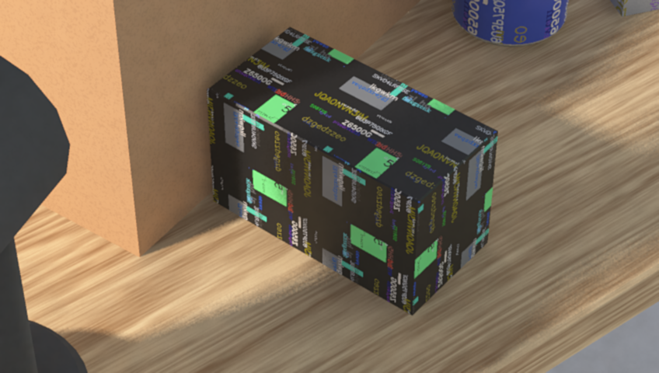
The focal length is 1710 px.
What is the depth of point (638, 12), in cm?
99.1
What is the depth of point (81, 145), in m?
0.82
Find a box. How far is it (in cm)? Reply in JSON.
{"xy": [351, 167], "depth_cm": 78.5}
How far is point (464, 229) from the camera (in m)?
0.82
